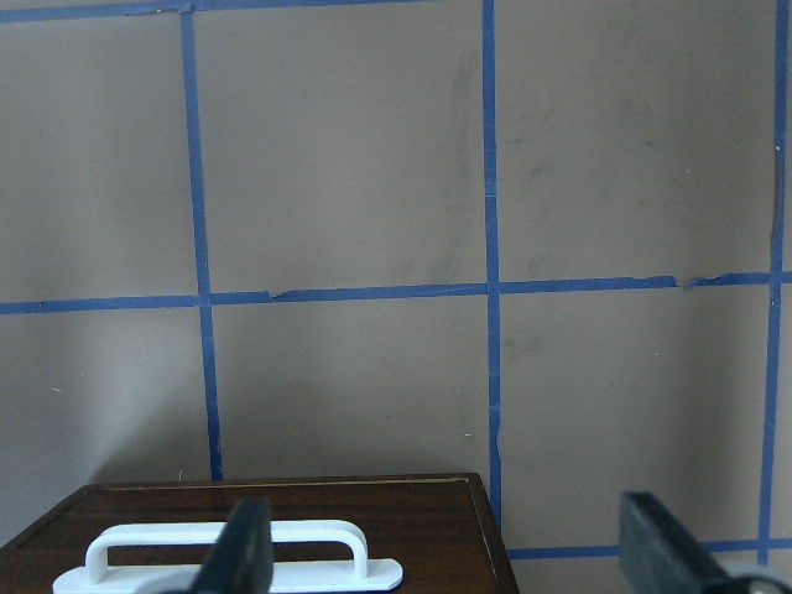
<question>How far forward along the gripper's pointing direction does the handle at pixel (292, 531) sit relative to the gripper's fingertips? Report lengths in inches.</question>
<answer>6.6 inches</answer>
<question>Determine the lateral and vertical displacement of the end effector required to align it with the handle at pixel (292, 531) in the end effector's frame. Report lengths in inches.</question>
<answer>2.9 inches left, then 3.7 inches down</answer>
